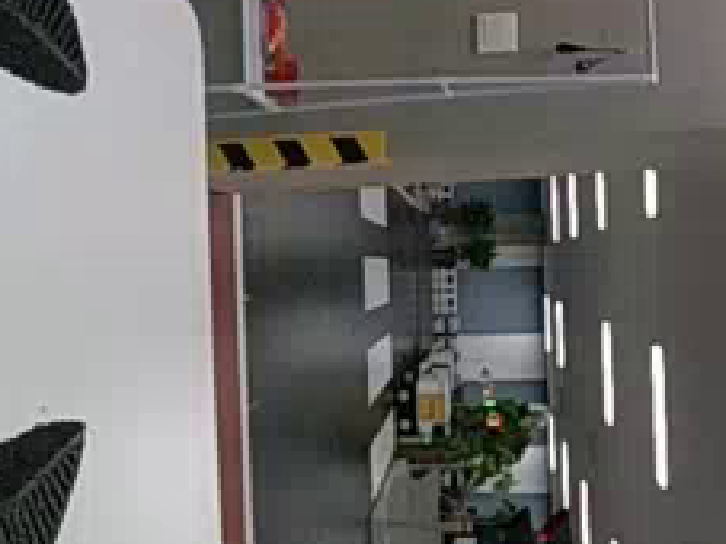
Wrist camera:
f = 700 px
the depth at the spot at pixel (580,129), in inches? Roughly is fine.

Close to 82 inches.

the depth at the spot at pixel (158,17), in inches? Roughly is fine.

Close to 23 inches.

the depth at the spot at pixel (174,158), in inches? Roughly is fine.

Close to 24 inches.

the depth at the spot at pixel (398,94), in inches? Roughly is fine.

Close to 85 inches.

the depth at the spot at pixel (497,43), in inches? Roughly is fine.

Close to 84 inches.

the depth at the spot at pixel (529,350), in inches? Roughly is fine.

Close to 430 inches.

